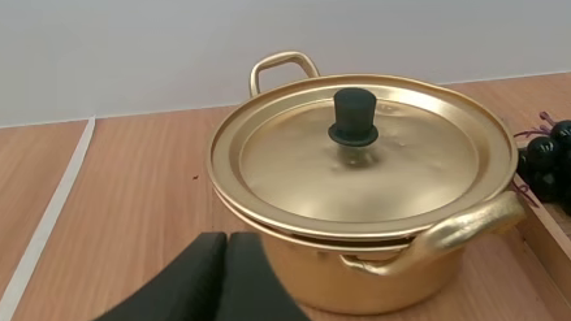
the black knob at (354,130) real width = 2.0 cm
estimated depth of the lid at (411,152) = 27.3 cm
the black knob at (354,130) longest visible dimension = 3.2 cm
